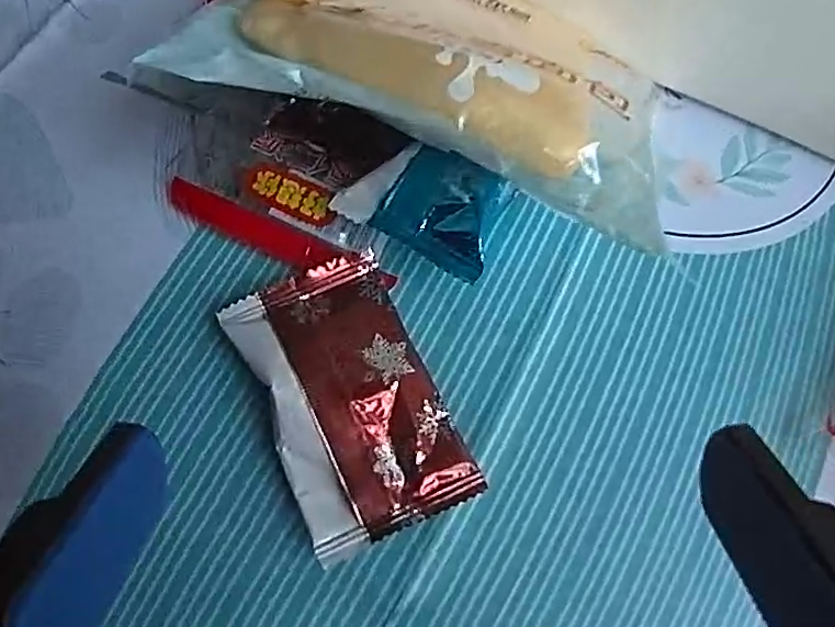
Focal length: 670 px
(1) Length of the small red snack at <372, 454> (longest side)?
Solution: ~83 mm
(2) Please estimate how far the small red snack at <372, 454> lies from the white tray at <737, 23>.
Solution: ~188 mm
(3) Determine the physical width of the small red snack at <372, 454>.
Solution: ~49 mm
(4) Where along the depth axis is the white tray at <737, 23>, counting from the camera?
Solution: ~212 mm
